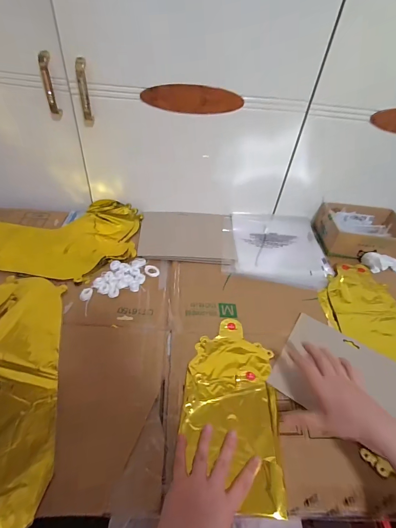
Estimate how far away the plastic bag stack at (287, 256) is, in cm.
68.7
